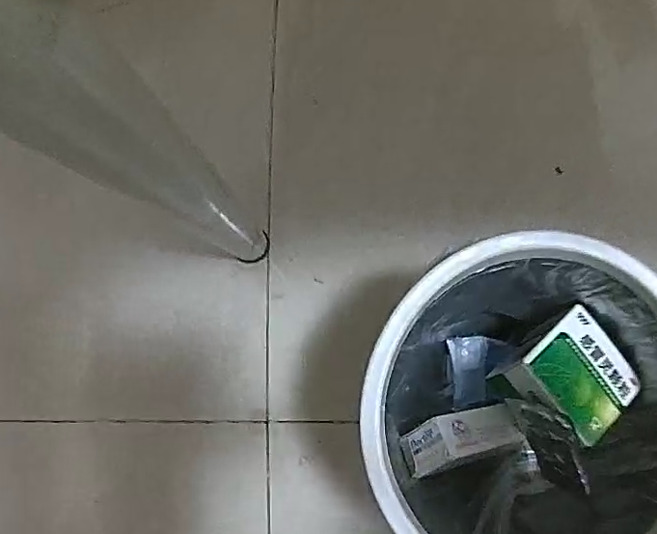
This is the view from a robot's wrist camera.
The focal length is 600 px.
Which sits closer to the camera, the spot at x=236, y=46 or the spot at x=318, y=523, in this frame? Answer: spot at x=318, y=523
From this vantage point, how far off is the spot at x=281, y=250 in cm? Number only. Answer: 59.8
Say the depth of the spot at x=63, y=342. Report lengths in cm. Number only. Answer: 60.2
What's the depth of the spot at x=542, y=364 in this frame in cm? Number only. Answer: 45.1
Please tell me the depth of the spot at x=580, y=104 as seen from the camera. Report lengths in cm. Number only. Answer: 60.7
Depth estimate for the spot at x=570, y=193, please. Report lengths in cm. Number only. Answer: 58.1
